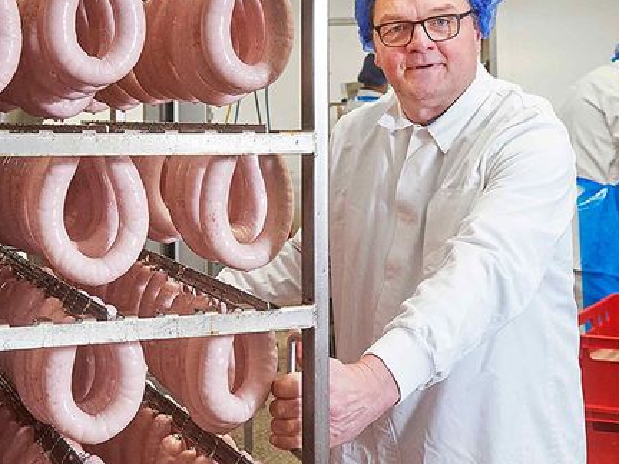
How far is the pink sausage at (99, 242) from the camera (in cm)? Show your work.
Edges: (88, 157), (89, 287)
Real span ≈ 12.8 cm
Span in pixels = √((89 − 88)² + (287 − 157)²) = 130 px
Focal length ≈ 1170 px
Distance from the camera = focal length × real span ÷ span in pixels = 1170 × 12.8 ÷ 130 = 115.2 cm
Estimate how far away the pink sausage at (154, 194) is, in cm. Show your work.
Edges: (149, 155), (165, 244)
Real span ≈ 10.6 cm
Span in pixels = √((165 − 149)² + (244 − 155)²) = 90 px
Distance from the camera = focal length × real span ÷ span in pixels = 1170 × 10.6 ÷ 90 = 137.8 cm
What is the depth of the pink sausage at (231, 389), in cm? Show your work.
Edges: (226, 335), (226, 433)
Real span ≈ 10.2 cm
Span in pixels = 433 − 335 = 98 px
Distance from the camera = focal length × real span ÷ span in pixels = 1170 × 10.2 ÷ 98 = 121.8 cm
